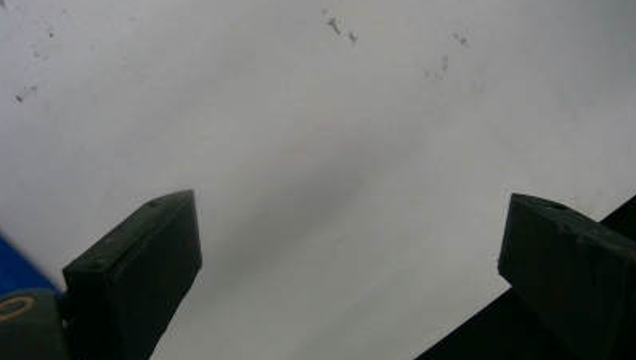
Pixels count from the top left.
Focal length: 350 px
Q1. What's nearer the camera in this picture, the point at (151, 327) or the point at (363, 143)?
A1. The point at (151, 327)

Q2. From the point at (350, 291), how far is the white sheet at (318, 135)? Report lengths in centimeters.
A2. ~8.2 centimetres

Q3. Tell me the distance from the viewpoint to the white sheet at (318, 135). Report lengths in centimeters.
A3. ~16.8 centimetres

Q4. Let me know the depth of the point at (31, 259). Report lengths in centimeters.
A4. ~16.4 centimetres

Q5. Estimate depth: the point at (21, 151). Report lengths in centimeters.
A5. ~15.7 centimetres

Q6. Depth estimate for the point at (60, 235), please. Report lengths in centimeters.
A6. ~16.4 centimetres

